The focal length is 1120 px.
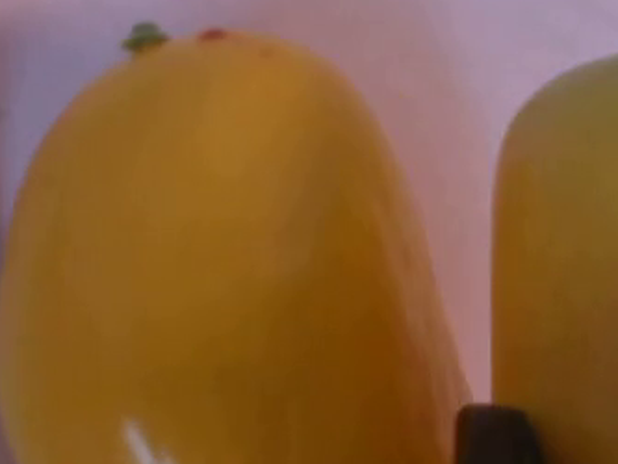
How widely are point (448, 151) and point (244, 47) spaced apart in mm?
51

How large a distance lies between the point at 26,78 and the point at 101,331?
0.231 feet

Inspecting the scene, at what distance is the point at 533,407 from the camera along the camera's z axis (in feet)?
0.357

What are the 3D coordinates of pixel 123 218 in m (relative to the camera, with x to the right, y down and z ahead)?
(-0.024, -0.002, 0.150)

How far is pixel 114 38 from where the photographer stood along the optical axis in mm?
202

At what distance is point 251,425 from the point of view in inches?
5.76

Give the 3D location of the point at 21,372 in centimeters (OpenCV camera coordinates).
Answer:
(-3.9, 1.9, 15.7)

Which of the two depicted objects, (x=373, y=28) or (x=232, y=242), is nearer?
(x=232, y=242)

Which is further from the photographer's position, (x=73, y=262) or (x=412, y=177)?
(x=412, y=177)

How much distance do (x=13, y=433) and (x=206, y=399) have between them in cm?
3.3

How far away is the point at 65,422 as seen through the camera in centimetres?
15.2

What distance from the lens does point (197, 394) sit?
0.146 metres

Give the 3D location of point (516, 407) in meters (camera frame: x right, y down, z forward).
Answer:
(0.021, 0.018, 0.113)

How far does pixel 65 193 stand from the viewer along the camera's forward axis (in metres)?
0.156

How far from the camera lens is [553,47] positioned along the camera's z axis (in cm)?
19.3

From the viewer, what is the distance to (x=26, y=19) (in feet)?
0.655

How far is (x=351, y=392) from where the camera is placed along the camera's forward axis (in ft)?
0.494

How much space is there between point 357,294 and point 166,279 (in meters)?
0.026

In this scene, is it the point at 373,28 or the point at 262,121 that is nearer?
the point at 262,121
